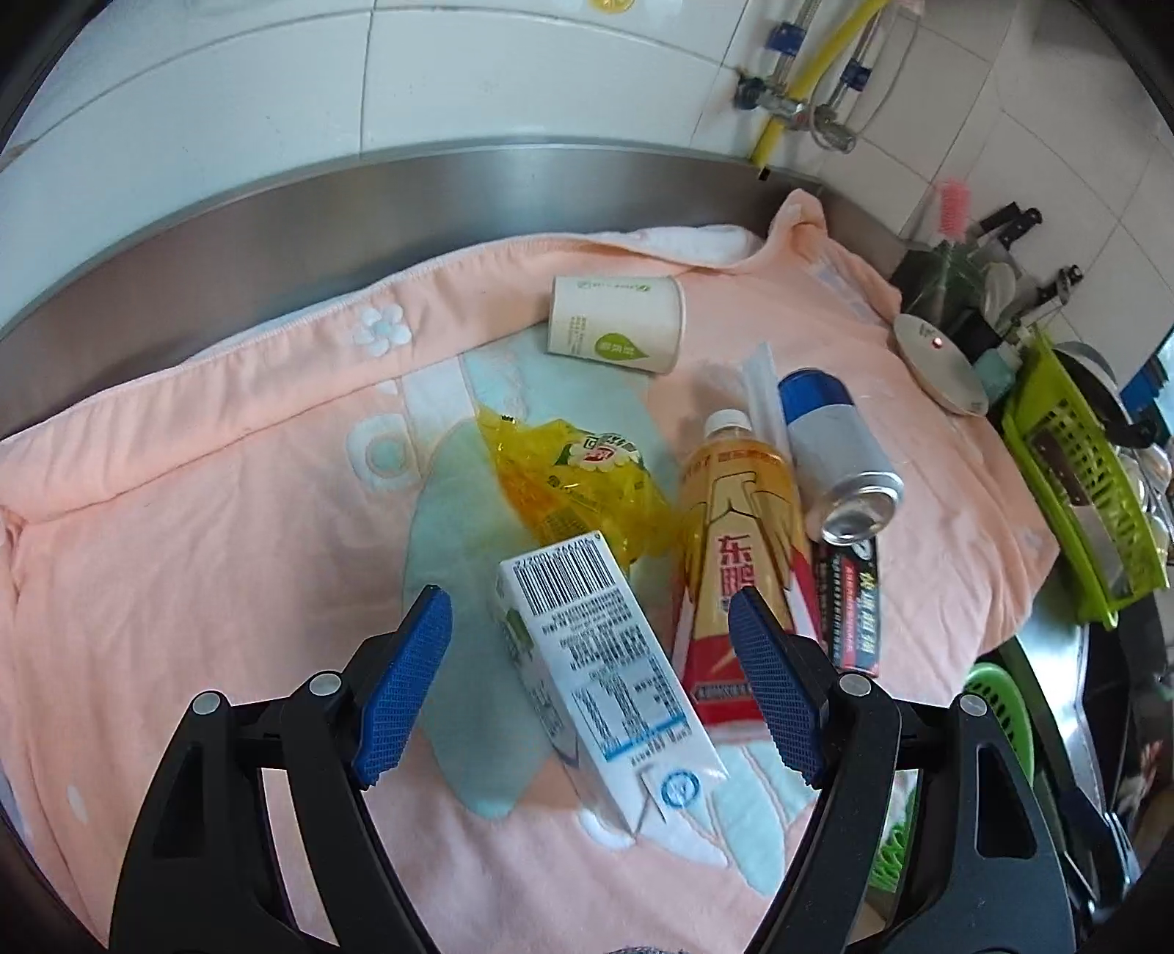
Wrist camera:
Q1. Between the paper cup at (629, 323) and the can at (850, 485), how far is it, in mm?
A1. about 163 mm

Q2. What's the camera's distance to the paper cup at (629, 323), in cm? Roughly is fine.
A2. about 27 cm

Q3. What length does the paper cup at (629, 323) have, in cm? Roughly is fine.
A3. about 8 cm

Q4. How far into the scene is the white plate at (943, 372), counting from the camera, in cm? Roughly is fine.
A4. about 48 cm

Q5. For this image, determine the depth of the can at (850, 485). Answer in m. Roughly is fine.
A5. about 0.21 m

